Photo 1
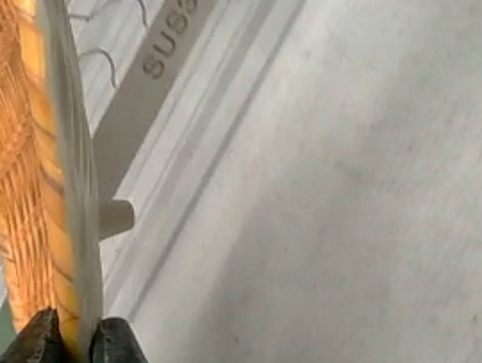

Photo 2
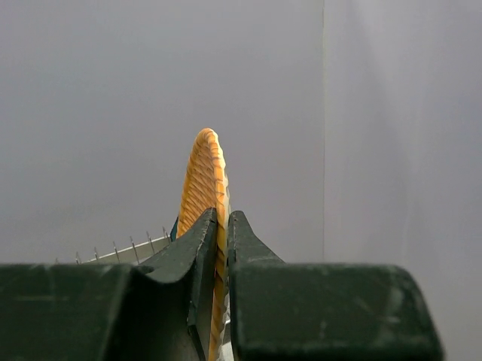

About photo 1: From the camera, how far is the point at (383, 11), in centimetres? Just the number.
36.2
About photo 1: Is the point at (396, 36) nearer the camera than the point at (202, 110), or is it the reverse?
point at (396, 36)
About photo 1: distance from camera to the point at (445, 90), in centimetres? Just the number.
32.2
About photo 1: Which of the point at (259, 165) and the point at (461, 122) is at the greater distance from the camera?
point at (259, 165)
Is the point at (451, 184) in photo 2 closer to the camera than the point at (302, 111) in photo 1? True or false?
False.
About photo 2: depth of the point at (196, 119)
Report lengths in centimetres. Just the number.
60.7
